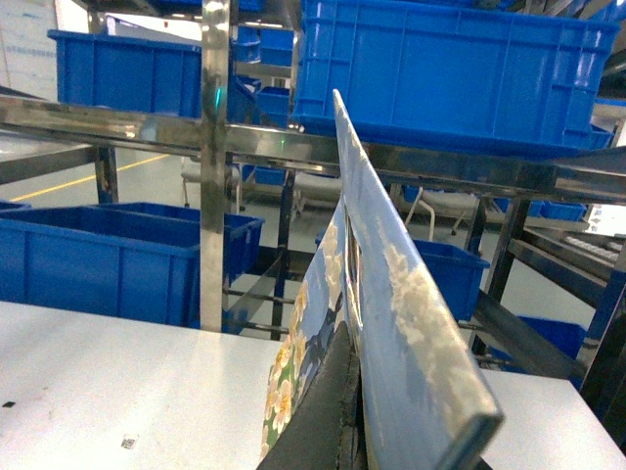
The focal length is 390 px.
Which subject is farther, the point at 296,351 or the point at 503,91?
the point at 503,91

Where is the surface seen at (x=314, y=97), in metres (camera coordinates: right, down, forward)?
(-0.009, -0.200, 0.533)

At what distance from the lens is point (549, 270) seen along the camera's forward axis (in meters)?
1.02

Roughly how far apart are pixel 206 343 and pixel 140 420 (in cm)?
16.9

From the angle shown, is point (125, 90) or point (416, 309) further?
point (125, 90)

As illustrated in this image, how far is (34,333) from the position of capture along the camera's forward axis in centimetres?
62.1

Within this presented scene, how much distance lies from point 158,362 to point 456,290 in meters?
0.79

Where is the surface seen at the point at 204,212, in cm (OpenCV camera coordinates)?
(-18.1, -4.9, 61.6)

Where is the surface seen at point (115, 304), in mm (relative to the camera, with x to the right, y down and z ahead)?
(-391, 113, 750)

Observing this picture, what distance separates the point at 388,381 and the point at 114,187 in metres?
1.56

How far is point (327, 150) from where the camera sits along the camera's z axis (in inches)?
21.63

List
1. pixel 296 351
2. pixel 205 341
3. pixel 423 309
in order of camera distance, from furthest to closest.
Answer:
pixel 205 341 > pixel 296 351 > pixel 423 309

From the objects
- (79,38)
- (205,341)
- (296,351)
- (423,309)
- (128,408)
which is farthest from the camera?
(79,38)

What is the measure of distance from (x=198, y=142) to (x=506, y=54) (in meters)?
0.44

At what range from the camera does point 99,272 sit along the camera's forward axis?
741 mm

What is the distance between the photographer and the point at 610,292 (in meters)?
0.65

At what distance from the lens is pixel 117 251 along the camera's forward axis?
72.8cm

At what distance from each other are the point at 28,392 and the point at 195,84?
0.64 m

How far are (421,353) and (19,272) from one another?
36.11 inches

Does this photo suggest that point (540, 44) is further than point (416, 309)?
Yes

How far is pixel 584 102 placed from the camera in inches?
20.42

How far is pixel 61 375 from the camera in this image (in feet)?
1.79

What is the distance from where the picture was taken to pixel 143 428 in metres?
0.48
